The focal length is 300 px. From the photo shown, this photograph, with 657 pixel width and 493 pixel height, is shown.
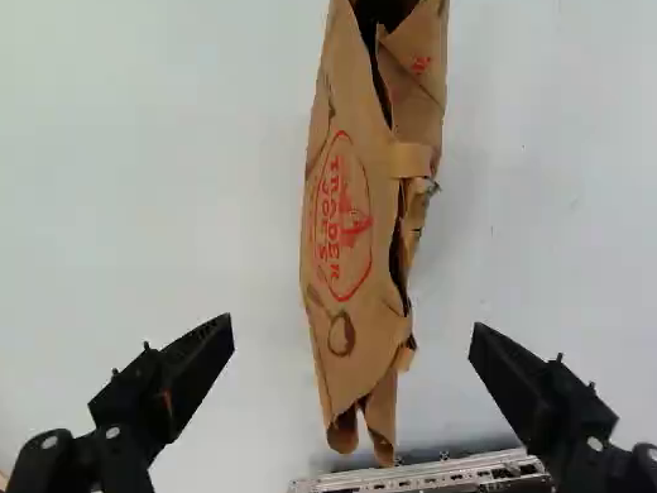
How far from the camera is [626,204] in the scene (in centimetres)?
46.4

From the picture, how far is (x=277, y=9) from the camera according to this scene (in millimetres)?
460

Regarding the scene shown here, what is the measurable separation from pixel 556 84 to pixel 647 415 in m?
0.691

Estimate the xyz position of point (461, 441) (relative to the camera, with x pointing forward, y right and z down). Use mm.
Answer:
(618, 289, 424)

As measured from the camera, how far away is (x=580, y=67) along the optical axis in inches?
16.79

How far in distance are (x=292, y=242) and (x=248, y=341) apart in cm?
23.1

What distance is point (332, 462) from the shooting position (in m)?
0.666

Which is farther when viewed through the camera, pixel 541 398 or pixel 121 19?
pixel 121 19

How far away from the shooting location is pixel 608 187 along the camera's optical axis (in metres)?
0.461

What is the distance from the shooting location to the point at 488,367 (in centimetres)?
15.2

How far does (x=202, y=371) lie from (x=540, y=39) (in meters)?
0.587

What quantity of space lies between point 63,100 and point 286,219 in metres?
0.414

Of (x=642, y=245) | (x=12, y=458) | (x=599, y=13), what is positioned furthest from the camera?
(x=12, y=458)

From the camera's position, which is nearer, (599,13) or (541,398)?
(541,398)

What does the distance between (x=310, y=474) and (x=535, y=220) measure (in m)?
0.725

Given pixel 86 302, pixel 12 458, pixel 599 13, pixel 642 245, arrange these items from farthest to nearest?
pixel 12 458 → pixel 86 302 → pixel 642 245 → pixel 599 13

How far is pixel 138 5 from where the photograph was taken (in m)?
0.482

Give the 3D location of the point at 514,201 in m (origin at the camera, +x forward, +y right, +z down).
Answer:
(0.485, 0.310, -0.075)

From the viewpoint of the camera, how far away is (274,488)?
0.711m

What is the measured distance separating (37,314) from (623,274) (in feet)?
3.755

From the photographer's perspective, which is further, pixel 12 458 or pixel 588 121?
pixel 12 458

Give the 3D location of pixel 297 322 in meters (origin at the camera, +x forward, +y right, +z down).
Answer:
(0.589, -0.060, 0.148)

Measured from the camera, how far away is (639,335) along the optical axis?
0.516 metres
